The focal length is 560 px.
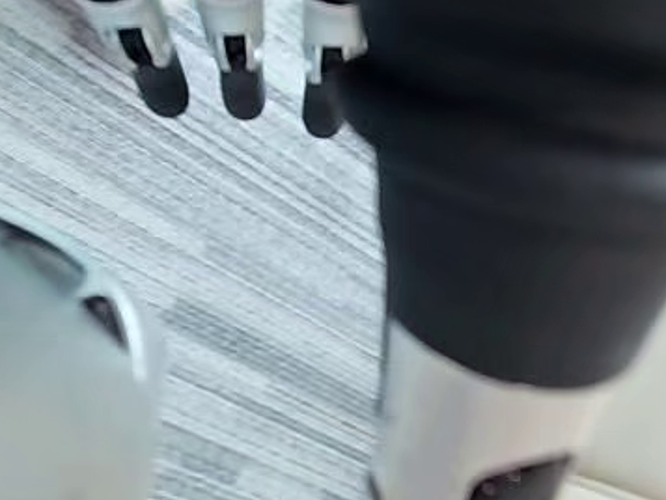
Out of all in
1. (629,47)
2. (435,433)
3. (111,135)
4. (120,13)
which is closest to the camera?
(629,47)

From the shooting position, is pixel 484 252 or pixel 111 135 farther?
pixel 111 135

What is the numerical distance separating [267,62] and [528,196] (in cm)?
57.9

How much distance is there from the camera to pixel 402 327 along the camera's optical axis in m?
0.067

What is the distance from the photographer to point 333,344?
62.6 centimetres

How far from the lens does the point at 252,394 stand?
58.5 cm

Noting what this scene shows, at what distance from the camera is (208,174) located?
56.0cm

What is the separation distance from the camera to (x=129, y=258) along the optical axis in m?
0.527

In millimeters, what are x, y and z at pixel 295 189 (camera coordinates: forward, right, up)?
(604, -43, 67)

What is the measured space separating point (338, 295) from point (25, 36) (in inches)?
15.73

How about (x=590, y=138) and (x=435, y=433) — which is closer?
(x=590, y=138)

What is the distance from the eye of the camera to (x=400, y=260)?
65 millimetres

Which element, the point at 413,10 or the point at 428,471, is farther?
the point at 428,471

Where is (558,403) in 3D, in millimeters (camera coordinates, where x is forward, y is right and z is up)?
(66, 26, -18)

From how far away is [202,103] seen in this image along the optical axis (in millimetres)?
557

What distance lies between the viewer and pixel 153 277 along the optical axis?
53.8 centimetres

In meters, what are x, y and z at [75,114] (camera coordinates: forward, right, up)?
(0.503, -0.240, 0.126)

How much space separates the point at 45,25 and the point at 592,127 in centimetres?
55.8

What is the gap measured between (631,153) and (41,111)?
541mm

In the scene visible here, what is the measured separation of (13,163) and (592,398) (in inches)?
20.74

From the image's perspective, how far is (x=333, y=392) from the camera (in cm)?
62.7

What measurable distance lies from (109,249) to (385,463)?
0.491 m

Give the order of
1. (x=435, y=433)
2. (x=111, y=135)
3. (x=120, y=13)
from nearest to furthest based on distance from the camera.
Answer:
(x=435, y=433), (x=120, y=13), (x=111, y=135)
